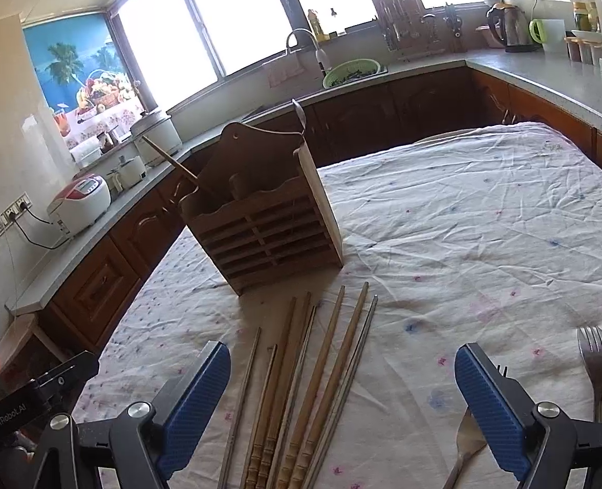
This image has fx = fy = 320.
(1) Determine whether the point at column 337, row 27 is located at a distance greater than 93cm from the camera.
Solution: Yep
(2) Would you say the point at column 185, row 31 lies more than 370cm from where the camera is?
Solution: Nope
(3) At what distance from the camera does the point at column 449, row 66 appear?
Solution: The point at column 449, row 66 sits about 106.0cm away.
